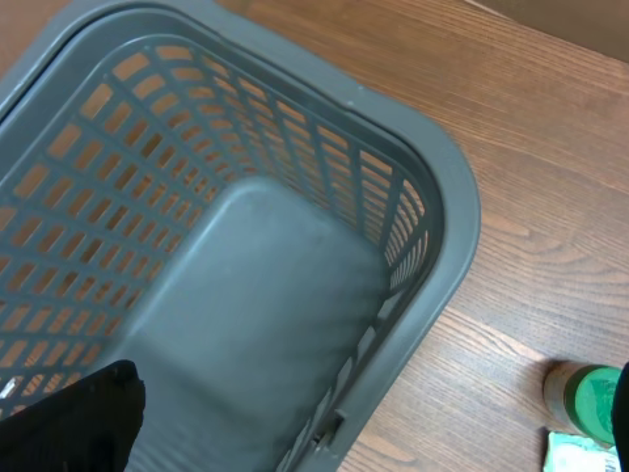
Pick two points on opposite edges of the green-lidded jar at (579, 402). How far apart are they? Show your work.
True size ~ 5.8 cm
Opposite edges: (577, 430), (583, 365)
Size in pixels = sqrt((583 - 577)**2 + (430 - 365)**2) = 65 px
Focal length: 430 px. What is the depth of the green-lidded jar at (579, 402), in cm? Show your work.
Depth = focal length * true size / size in pixels = 430 * 5.8 / 65 = 38.4 cm
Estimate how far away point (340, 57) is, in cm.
57.4
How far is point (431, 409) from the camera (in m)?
0.463
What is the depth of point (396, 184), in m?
0.281
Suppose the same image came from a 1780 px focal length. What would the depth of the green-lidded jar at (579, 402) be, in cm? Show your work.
Depth = focal length * true size / size in pixels = 1780 * 5.8 / 65 = 158.8 cm
